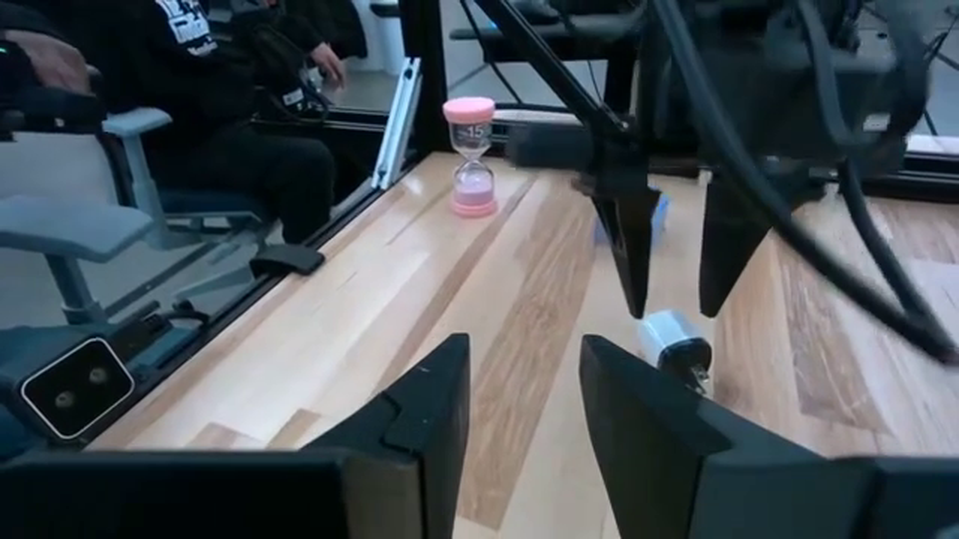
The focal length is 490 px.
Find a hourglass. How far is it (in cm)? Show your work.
Pixel: (468, 111)
Edge pixels: (468, 97), (472, 216)
Size in the image = √((472 - 468)² + (216 - 97)²) = 119 px
Real size ≈ 10.4 cm
Distance = focal length · real size / size in the image = 490 · 10.4 / 119 = 42.8 cm
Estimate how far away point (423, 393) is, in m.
0.076
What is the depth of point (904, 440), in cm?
24.3
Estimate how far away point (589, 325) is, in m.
0.327
